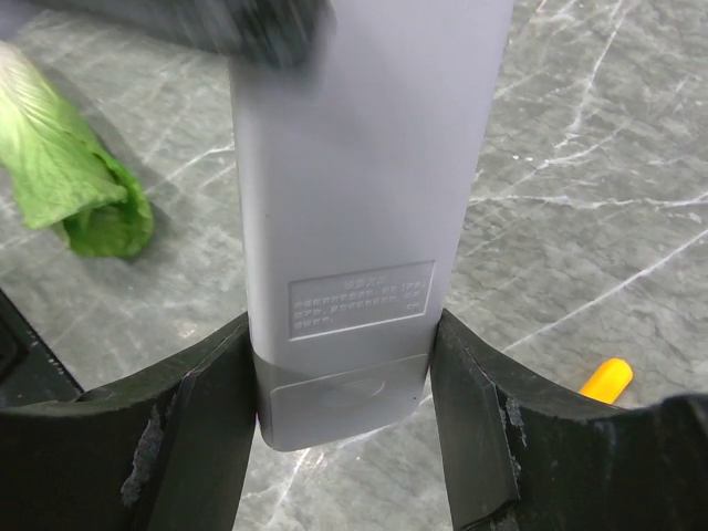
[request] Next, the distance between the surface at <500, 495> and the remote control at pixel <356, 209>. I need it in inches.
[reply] 2.3 in
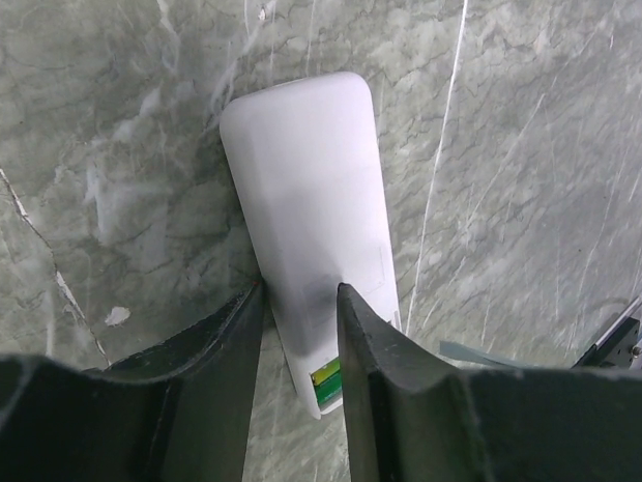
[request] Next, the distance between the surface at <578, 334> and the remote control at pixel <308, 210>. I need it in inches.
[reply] 13.7 in
